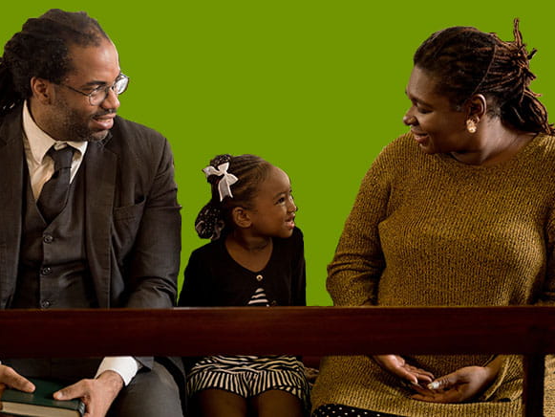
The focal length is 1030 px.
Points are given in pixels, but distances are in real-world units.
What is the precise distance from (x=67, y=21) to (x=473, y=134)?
1281 mm

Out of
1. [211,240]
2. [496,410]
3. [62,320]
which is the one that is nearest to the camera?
[62,320]

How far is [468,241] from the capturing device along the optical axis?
3133 millimetres

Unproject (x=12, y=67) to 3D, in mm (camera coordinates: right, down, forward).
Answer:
(-827, -440, 3224)

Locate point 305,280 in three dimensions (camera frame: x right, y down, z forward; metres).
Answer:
(0.10, 0.25, 3.59)

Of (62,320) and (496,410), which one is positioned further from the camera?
(496,410)

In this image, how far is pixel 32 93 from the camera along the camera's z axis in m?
3.21

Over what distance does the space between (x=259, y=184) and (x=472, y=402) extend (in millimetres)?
1009

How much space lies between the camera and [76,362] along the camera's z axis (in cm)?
321

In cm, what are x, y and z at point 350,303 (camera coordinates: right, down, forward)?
(23, 30, 330)

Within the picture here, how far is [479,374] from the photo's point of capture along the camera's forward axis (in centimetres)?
306

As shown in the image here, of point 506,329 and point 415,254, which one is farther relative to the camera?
point 415,254

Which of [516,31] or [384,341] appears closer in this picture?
[384,341]

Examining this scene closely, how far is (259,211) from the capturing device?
11.4 ft

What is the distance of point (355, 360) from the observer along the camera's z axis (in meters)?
3.23

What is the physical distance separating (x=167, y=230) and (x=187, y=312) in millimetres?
841

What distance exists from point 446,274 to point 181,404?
92 centimetres

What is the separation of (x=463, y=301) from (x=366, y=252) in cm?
36

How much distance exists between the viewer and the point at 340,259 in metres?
3.36

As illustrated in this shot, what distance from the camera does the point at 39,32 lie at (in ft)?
10.3

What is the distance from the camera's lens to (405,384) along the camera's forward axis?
3.15m

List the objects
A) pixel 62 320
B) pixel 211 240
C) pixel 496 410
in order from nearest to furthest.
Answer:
pixel 62 320 → pixel 496 410 → pixel 211 240

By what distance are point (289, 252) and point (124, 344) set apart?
117 centimetres
